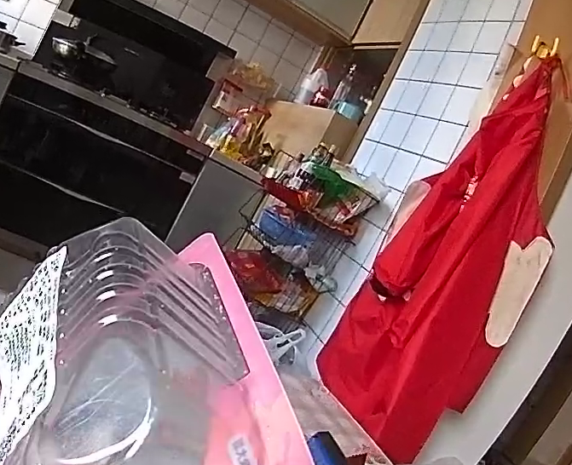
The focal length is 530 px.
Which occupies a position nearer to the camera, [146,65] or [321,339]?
[321,339]

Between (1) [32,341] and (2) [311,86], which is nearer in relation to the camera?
(1) [32,341]

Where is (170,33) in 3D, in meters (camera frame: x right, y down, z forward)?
(-0.531, -1.018, 2.486)

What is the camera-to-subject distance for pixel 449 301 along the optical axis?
1.122 metres

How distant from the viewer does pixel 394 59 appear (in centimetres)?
221.4

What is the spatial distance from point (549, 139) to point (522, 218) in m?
0.225

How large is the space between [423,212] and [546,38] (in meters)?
0.647

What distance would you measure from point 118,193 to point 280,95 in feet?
3.660

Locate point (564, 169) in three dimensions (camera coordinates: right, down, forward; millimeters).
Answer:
(710, -173, 1179)

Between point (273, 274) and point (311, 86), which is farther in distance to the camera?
point (311, 86)

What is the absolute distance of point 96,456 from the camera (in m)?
0.123

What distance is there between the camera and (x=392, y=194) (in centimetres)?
190.3

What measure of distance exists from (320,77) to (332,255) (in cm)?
107.2

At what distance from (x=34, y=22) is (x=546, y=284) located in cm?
249.9

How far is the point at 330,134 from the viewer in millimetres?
2195

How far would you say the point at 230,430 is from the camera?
0.427ft

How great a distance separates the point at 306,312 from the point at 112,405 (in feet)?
6.177

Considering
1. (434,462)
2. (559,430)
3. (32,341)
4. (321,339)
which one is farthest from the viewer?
(559,430)

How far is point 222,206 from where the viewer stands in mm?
2346

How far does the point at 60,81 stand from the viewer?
1.953 metres

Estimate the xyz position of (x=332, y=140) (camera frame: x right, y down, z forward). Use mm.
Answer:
(205, -387, 2214)

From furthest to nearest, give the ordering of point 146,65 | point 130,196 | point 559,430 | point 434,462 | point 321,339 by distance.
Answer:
point 559,430
point 146,65
point 130,196
point 321,339
point 434,462

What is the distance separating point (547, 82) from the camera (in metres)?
1.223
